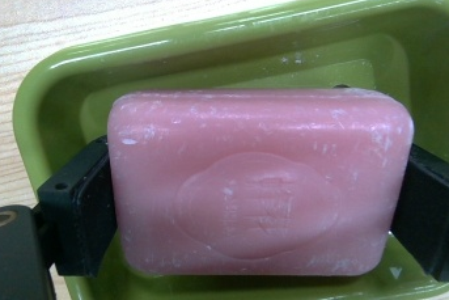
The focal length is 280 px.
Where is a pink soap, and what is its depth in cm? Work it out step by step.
Location: (258, 172)
Edge pixels: (114, 182), (401, 182)
Size in the image = 401 - 114 = 287 px
Actual size: about 7.4 cm
Depth = focal length * actual size / size in the image = 280 * 7.4 / 287 = 7.2 cm
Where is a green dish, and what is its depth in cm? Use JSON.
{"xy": [397, 39], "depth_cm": 8.8}
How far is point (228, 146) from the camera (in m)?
0.067
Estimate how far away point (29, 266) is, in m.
0.050
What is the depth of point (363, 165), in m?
0.068
